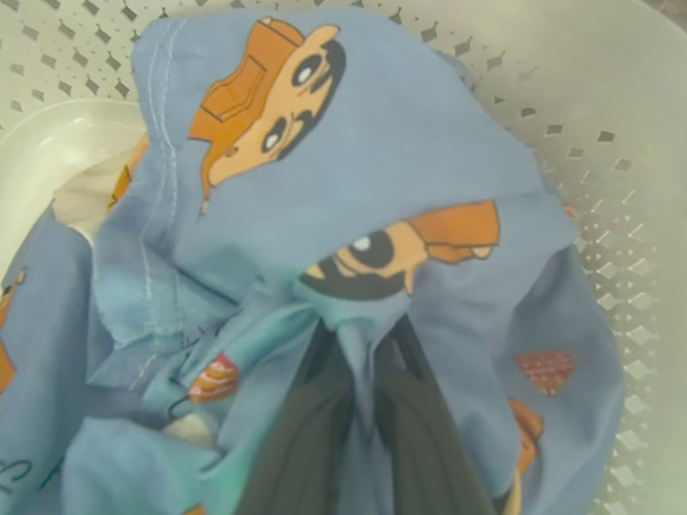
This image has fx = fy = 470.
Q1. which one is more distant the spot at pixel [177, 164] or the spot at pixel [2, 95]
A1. spot at pixel [2, 95]

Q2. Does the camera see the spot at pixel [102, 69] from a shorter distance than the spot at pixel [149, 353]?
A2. no

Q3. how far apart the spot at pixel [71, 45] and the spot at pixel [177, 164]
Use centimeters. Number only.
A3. 8.5

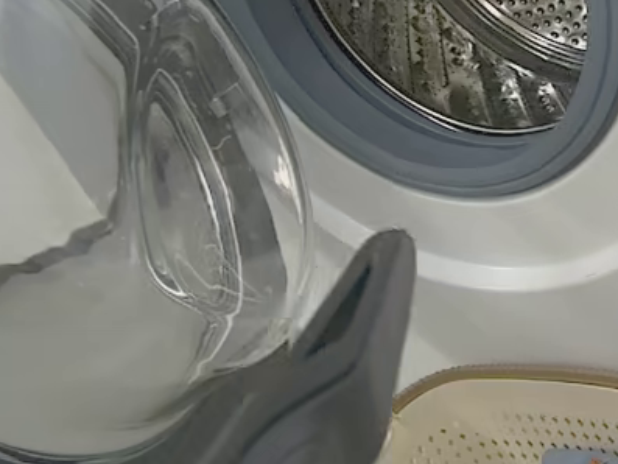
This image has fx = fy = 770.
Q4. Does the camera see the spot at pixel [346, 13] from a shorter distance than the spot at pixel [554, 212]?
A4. no

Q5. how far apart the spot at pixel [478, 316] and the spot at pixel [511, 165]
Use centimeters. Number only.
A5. 14.9

